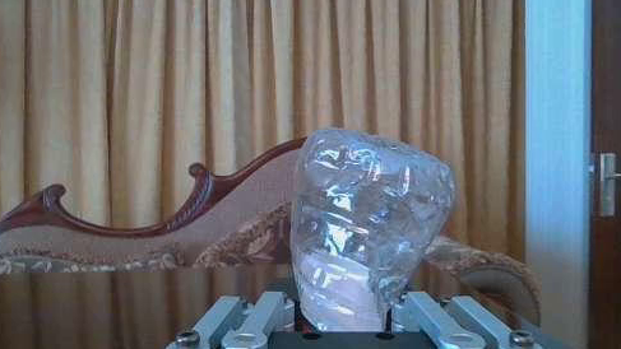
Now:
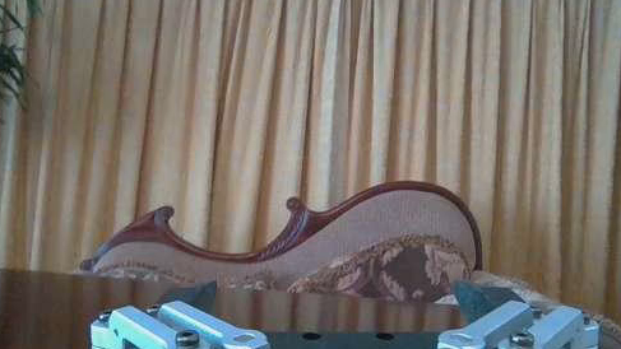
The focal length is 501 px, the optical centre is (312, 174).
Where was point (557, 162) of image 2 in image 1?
[459, 107]
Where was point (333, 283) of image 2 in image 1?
[243, 248]
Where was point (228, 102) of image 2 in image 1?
[118, 66]
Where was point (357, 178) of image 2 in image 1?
[264, 138]
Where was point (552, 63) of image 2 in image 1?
[449, 8]
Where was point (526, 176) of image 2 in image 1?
[430, 123]
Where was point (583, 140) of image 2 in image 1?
[481, 84]
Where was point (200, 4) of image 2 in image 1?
out of view
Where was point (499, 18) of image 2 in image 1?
out of view
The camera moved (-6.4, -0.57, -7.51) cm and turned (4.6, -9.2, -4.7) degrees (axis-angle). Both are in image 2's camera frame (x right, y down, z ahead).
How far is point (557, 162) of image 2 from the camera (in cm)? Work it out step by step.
Same point in image 1: (459, 107)
Lens distortion: small
Corrected for the turn = (459, 107) rotated by (-4.6, 9.2, 4.7) degrees = (554, 161)
Disparity in x = 554 - 557 = -3 px, too small to triangulate
Estimated depth ≈ 265.3 cm
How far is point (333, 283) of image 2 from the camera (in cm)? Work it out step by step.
Same point in image 1: (243, 248)
Lens distortion: small
Corrected for the turn = (243, 248) rotated by (-4.6, 9.2, 4.7) degrees = (316, 286)
Disparity in x = 316 - 333 = -17 px
Pixels from centre = 316 - 312 = 4 px
Depth = (focal length * move right - pixels from centre * move ahead) / disparity = (501 * (-6.4) - 4 * (-7.51)) / (-17) = (-3206.4 - (-30.04)) / (-17) = -3176.36 / (-17) = 186.8 cm
